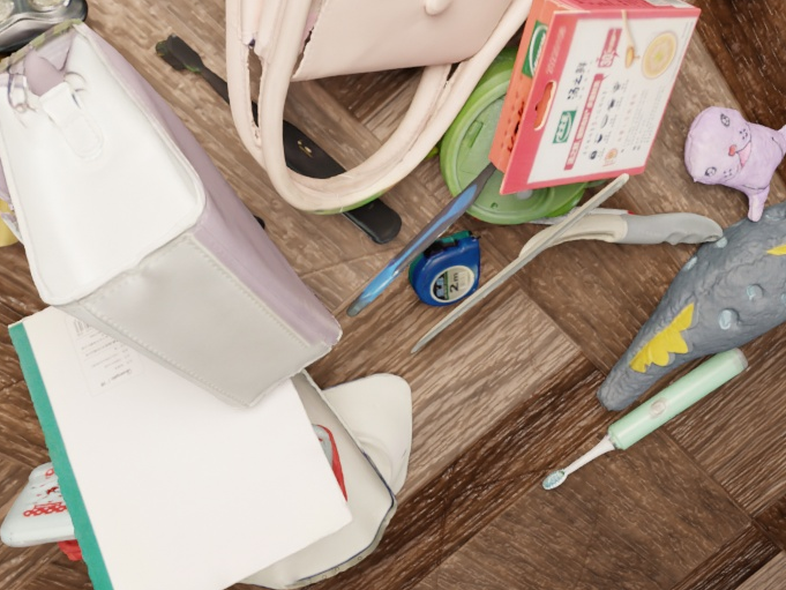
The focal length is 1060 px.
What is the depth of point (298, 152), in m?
0.654
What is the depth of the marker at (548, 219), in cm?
80.4
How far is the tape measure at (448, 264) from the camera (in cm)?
78.0
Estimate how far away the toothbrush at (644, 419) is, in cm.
99.2
